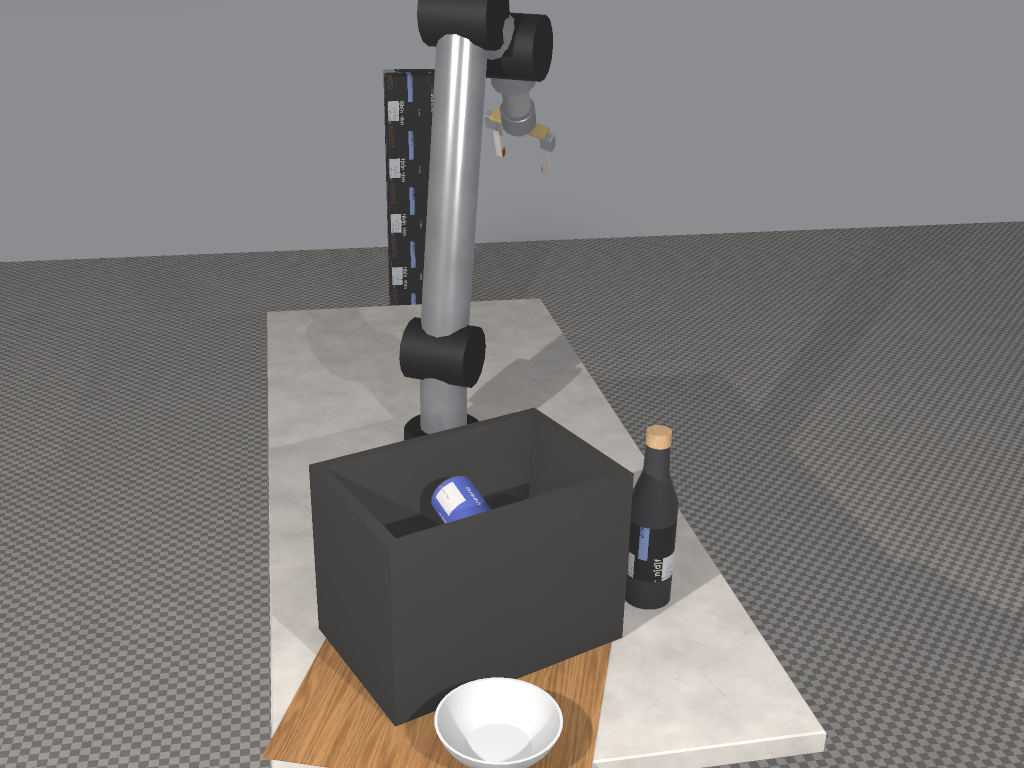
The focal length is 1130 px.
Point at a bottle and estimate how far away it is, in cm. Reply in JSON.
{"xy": [652, 526], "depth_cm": 134.9}
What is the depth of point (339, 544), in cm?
122.6
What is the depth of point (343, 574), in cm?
123.5
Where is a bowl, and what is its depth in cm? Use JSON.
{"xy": [498, 723], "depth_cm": 119.5}
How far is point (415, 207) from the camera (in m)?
3.683
